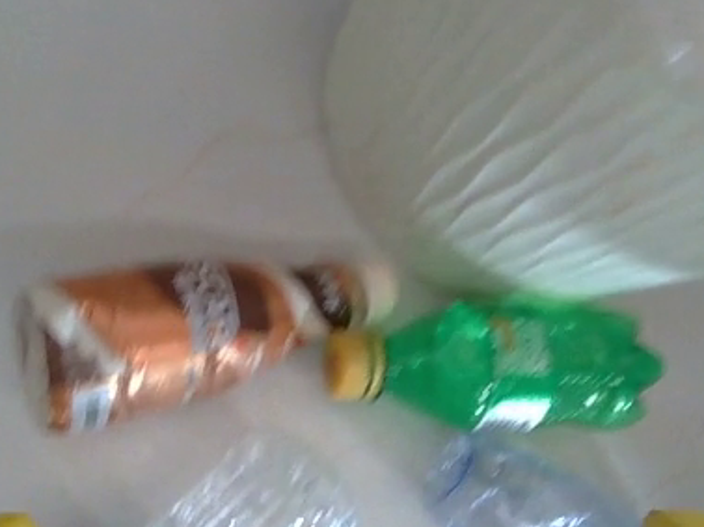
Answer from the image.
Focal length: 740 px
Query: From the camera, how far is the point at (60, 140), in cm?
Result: 33.6 cm
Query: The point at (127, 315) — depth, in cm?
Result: 26.3 cm
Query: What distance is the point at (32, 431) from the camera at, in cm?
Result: 29.5 cm
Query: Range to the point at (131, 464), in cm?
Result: 30.6 cm
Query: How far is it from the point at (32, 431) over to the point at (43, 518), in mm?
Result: 35 mm
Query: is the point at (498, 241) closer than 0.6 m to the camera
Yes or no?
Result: yes
